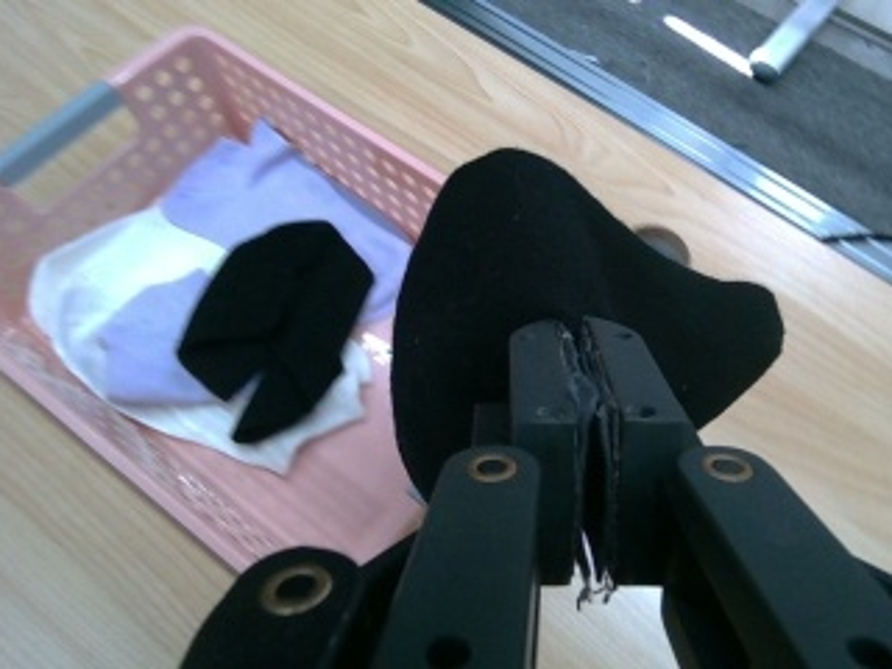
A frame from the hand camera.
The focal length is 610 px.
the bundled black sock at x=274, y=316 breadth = 0.117 meters
